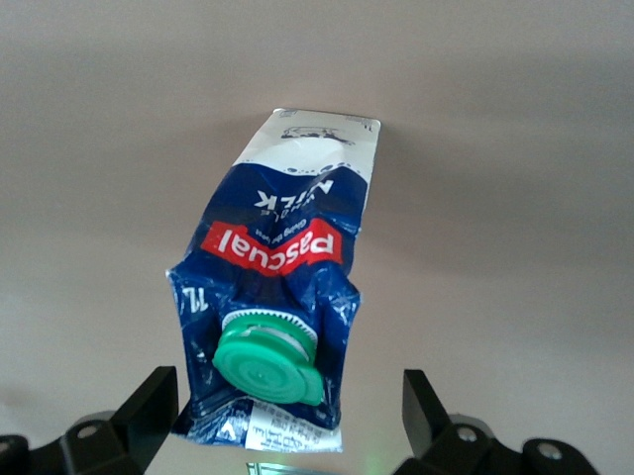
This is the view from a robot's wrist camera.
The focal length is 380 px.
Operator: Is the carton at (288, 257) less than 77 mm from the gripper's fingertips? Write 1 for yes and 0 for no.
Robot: 1
